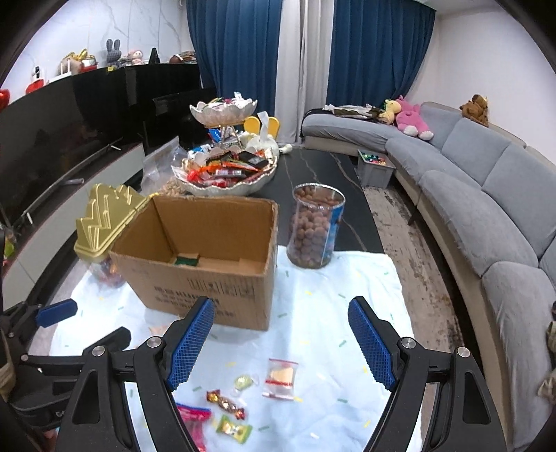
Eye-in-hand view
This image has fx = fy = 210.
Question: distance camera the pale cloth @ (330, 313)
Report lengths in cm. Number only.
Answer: 34.9

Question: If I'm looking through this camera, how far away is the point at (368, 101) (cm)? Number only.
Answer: 201.5

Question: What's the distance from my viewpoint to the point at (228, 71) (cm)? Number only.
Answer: 188.7

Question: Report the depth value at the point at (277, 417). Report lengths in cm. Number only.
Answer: 21.6

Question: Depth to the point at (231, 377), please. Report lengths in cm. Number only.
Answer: 25.9

